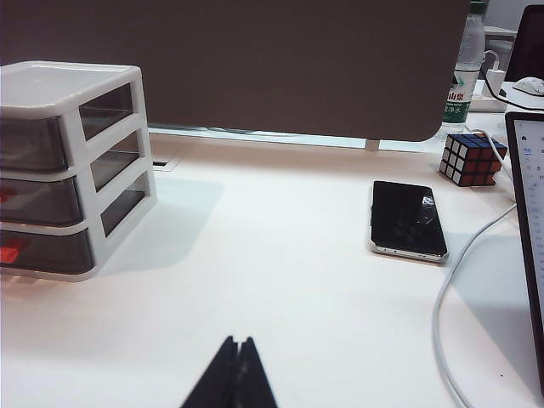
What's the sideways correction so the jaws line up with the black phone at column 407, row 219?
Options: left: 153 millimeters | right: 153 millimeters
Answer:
right: 153 millimeters
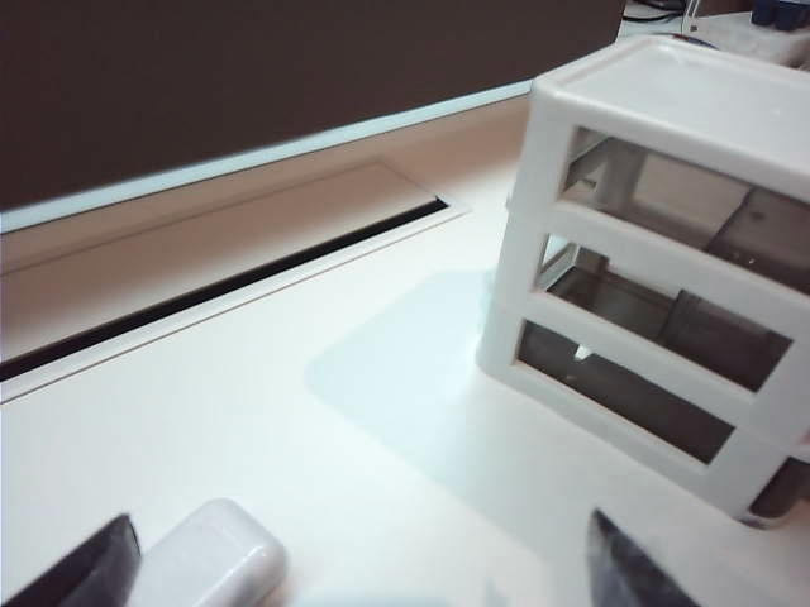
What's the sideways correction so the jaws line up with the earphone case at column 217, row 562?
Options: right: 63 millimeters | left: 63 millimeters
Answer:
left: 63 millimeters
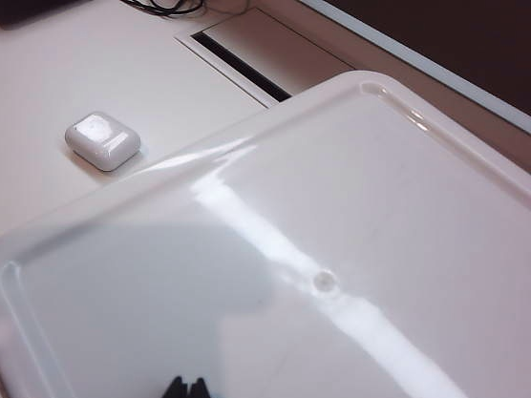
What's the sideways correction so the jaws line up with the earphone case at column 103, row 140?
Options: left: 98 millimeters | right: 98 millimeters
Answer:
left: 98 millimeters
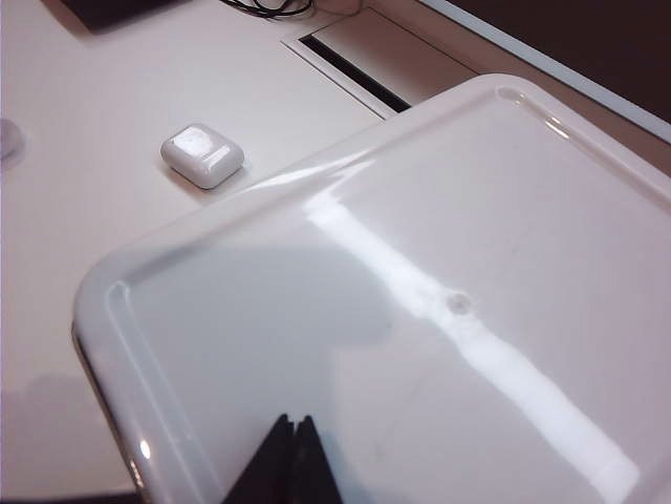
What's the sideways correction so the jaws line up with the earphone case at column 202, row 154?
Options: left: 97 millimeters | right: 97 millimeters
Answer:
left: 97 millimeters
